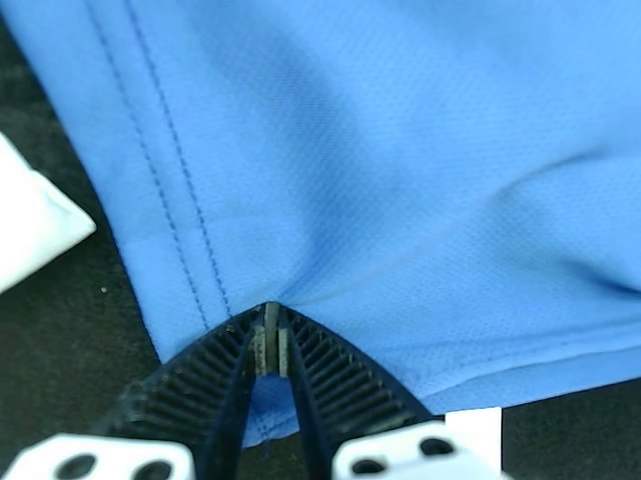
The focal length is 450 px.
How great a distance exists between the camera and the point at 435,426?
0.260ft

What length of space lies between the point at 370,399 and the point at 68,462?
0.173 ft

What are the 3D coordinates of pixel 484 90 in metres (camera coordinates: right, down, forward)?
(0.044, -0.036, 0.116)

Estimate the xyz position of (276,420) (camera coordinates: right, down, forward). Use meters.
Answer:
(-0.010, 0.056, 0.138)

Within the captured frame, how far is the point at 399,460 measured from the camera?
7.3cm

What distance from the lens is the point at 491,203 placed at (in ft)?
0.42

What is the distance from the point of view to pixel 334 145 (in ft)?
0.39

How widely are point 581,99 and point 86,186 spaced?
134 millimetres

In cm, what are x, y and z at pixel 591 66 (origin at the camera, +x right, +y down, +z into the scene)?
(7.2, -4.3, 11.7)

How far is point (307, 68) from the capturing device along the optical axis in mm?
112

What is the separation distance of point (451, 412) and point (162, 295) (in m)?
0.10

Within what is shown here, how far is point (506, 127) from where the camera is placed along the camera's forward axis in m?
0.12

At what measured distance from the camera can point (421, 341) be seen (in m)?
0.14

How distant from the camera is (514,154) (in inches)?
4.69

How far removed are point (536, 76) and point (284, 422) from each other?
0.12 metres

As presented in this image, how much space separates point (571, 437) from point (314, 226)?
5.14 inches

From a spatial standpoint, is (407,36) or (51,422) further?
(51,422)

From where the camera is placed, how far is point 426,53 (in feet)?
0.37

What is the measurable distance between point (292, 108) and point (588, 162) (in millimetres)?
83
